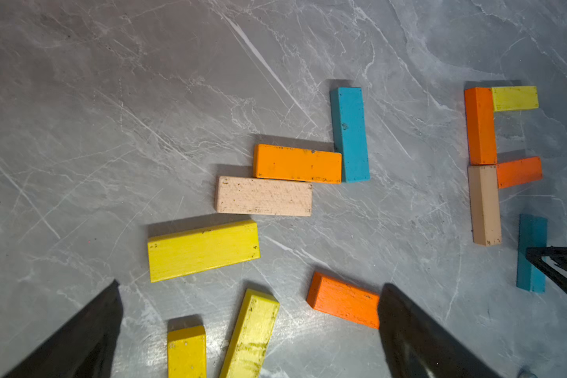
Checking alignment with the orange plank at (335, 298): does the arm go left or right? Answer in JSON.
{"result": "right"}
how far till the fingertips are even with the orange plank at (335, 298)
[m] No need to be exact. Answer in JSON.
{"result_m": 0.10}
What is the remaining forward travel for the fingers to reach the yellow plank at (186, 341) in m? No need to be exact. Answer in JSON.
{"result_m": 0.06}
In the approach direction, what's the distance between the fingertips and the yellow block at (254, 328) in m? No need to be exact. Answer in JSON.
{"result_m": 0.07}
